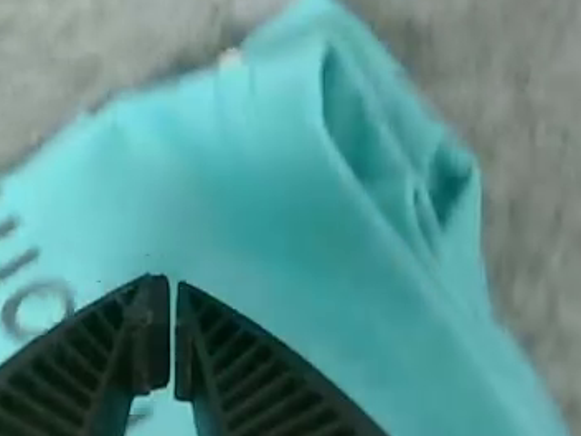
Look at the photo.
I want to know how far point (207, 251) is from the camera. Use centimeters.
around 13.6 cm
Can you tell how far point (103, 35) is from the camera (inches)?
around 5.4 in
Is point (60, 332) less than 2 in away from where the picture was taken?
no
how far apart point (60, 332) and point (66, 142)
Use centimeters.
around 4.0 cm
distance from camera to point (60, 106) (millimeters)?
around 138 mm
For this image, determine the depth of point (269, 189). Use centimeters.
around 13.2 cm
